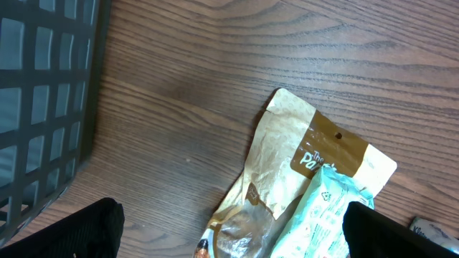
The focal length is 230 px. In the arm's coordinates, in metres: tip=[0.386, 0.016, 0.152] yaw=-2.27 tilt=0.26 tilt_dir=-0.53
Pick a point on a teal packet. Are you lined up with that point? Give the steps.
Teal packet: at (311, 237)
Going straight down, the gripper lands at: (236, 132)
Error right in the picture ≈ 0.072 m
Error up in the picture ≈ -0.087 m
Picture right, in the arm's axes = (cos(yaw), sin(yaw)) = (cos(-2.27), sin(-2.27)) = (-0.644, -0.765)
Picture up, in the arm's axes = (-sin(yaw), cos(yaw)) = (0.765, -0.644)
Move = error right * picture right + error up * picture up = 0.072 * (-0.644, -0.765) + (-0.087) * (0.765, -0.644) = (-0.113, 0.001) m
New position = tip + move = (0.386, 0.016) + (-0.113, 0.001) = (0.273, 0.017) m
Length of the move = sqrt((-0.113)^2 + 0.001^2) = 0.113 m
Lined up (within 0.02 m)? 0.113 >= 0.02, so no
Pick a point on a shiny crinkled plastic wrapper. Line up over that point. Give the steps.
Shiny crinkled plastic wrapper: at (300, 142)
Going straight down, the gripper lands at: (236, 132)
Error right in the picture ≈ 0.061 m
Error up in the picture ≈ -0.002 m
Picture right, in the arm's axes = (cos(yaw), sin(yaw)) = (cos(-2.27), sin(-2.27)) = (-0.644, -0.765)
Picture up, in the arm's axes = (-sin(yaw), cos(yaw)) = (0.765, -0.644)
Move = error right * picture right + error up * picture up = 0.061 * (-0.644, -0.765) + (-0.002) * (0.765, -0.644) = (-0.041, -0.045) m
New position = tip + move = (0.386, 0.016) + (-0.041, -0.045) = (0.345, -0.029) m
Length of the move = sqrt((-0.041)^2 + (-0.045)^2) = 0.061 m
Lined up to begin with (within 0.02 m)? 0.061 >= 0.02, so no
